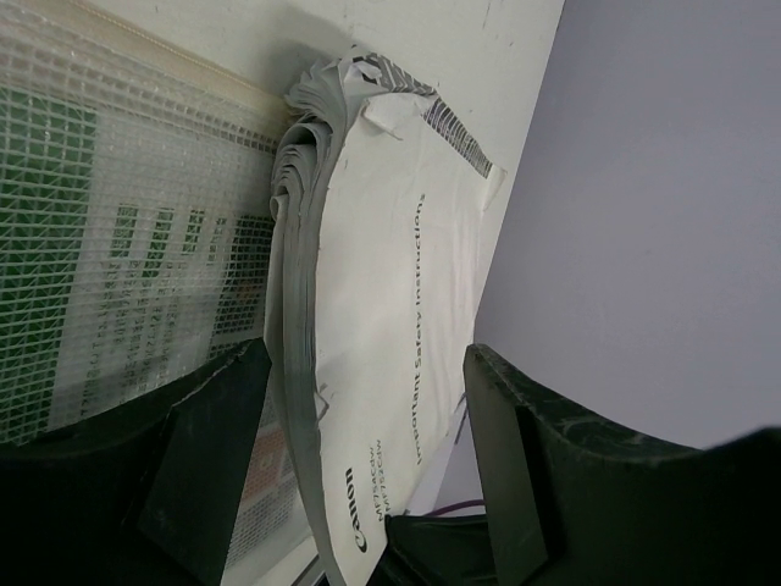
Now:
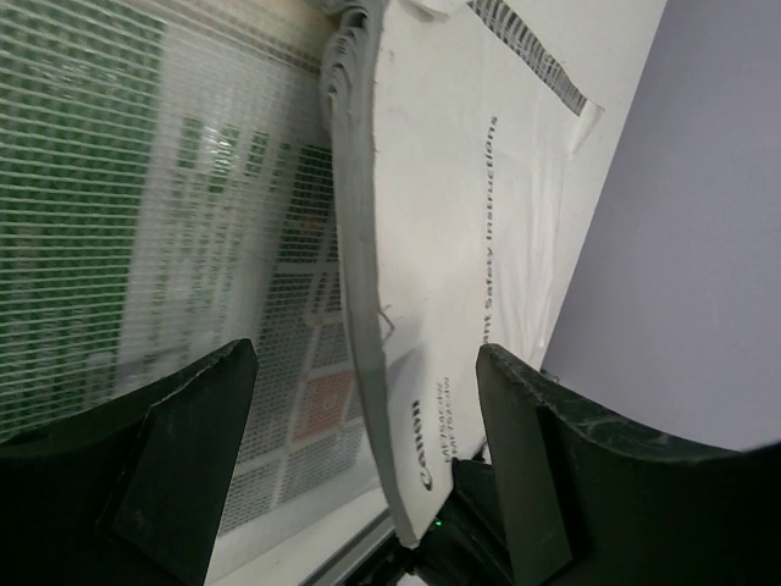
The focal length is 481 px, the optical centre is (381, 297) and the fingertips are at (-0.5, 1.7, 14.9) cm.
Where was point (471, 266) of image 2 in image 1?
[401, 332]
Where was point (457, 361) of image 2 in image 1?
[388, 423]
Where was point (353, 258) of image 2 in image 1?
[292, 345]
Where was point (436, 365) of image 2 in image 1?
[368, 430]
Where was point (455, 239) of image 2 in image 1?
[387, 312]
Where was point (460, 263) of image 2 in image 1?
[391, 332]
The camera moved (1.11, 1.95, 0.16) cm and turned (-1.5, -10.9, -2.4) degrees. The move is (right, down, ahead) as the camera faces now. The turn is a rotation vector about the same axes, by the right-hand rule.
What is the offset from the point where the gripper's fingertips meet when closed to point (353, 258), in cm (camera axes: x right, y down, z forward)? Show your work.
Match in image 1: (292, 345)
Lens distortion: small
Without the rotation = (292, 345) rotated by (1.5, 10.9, 2.4) degrees = (383, 330)
Disparity in y = 330 − 258 = 72 px
Pixels from centre = 330 − 297 = 33 px
Depth = (focal length × move down − pixels from centre × move ahead) ÷ disparity = (481 × 1.95 − 33 × 0.16) ÷ 72 = (937.95 − 5.28) ÷ 72 = 932.67 ÷ 72 = 13.0 cm
Right of the camera = (x − centre x) × depth ÷ focal length = (353 − 381) × 13.0 ÷ 481 = -0.8 cm
Down from the camera = (y − centre y) × depth ÷ focal length = (258 − 297) × 13.0 ÷ 481 = -1.1 cm
Offset = (right, down, depth) − fingertips = (-0.8, -1.1, 13.0) − (-0.5, 1.7, 14.9) = (-0.3, -2.8, -1.9) cm
Would closing now pinch that exact spot? no
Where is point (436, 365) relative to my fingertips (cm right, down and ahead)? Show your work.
Match in image 1: (368, 430)
Lens distortion: small
Without the rotation = (368, 430) rotated by (1.5, 10.9, 2.4) degrees = (455, 419)
Disparity in y = 419 − 365 = 54 px
Pixels from centre = 419 − 297 = 122 px
Depth = (focal length × move down − pixels from centre × move ahead) ÷ disparity = (481 × 1.95 − 122 × 0.16) ÷ 54 = (937.95 − 19.52) ÷ 54 = 918.43 ÷ 54 = 17.0 cm
Right of the camera = (x − centre x) × depth ÷ focal length = (436 − 381) × 17.0 ÷ 481 = 1.9 cm
Down from the camera = (y − centre y) × depth ÷ focal length = (365 − 297) × 17.0 ÷ 481 = 2.4 cm
Offset = (right, down, depth) − fingertips = (1.9, 2.4, 17.0) − (-0.5, 1.7, 14.9) = (2.4, 0.7, 2.1) cm
Would closing now pinch that exact spot? no
